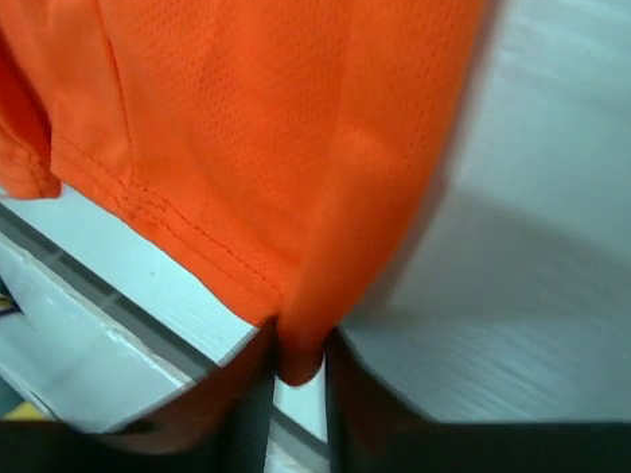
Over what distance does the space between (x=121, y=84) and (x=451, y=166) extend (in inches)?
3.62

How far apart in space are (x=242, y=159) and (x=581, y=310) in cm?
7.7

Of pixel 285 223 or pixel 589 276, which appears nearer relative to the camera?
pixel 589 276

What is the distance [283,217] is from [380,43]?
49 mm

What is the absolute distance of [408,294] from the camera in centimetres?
12.3

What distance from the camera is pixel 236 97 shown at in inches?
4.50

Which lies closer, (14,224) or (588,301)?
(588,301)

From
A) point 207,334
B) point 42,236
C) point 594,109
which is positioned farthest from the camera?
point 42,236

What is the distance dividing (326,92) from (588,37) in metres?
0.045

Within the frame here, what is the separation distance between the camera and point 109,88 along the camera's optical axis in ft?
0.479

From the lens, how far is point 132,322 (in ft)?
0.902

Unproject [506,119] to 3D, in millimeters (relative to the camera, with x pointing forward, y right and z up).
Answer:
(84, 30, 19)

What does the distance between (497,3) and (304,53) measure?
3.5cm

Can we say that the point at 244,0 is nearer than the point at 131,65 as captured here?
Yes

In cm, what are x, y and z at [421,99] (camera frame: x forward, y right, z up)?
(8.7, 1.7, 2.2)

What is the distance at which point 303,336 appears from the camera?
0.438 feet

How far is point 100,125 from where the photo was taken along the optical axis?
0.161 m

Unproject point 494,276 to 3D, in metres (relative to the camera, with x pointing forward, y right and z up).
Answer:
(0.103, 0.035, -0.008)

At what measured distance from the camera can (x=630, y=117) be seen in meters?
0.073

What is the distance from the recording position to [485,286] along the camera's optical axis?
0.106 m

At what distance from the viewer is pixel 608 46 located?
0.230 ft

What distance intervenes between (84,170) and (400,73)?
127 mm

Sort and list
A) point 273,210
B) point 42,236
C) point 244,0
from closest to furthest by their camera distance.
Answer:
point 244,0, point 273,210, point 42,236
